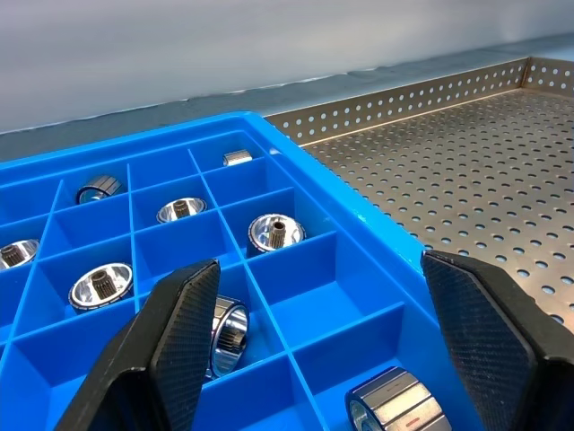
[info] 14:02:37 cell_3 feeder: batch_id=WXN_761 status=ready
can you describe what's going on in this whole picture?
a divided tray holds several shiny metal cylindrical parts, spread out in separate compartments with some left empty. next to it is a metal tray full of small holes, with nothing visible in it. two dark gripper fingers reach in from the bottom of the view.
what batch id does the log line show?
the batch id in the log line is WXN_761.
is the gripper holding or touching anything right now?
the gripper doesn't seem to be holding anything, as its fingers are open with nothing gripped between them.
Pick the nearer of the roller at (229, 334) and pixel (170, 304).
Pixel (170, 304).
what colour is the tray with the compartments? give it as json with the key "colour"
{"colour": "blue"}
